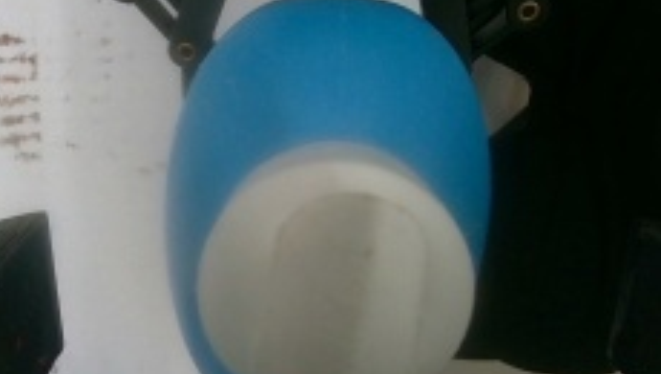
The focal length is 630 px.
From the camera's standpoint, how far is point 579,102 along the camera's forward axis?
19.57 inches

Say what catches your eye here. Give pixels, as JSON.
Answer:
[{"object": "cup", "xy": [329, 142]}]

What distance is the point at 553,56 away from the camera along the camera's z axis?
0.492m

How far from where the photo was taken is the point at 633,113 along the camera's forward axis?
0.475 m

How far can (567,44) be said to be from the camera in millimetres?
484

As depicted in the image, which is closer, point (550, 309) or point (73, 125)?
point (73, 125)

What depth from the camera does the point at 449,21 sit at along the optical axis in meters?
0.195

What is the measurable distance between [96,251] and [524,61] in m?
0.344

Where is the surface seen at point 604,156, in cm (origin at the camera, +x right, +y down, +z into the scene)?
(20.8, -2.3, 49.8)

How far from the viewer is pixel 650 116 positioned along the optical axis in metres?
0.467

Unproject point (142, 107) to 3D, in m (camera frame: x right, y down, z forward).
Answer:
(-0.118, -0.049, 0.383)

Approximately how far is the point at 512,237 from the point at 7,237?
1.619 ft

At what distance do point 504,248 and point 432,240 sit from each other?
0.470 metres

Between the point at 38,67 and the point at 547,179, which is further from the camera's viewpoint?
the point at 547,179

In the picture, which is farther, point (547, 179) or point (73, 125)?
point (547, 179)

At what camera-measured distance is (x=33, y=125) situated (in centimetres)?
37.5

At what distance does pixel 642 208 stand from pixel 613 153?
0.149 ft

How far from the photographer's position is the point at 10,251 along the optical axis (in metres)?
0.078
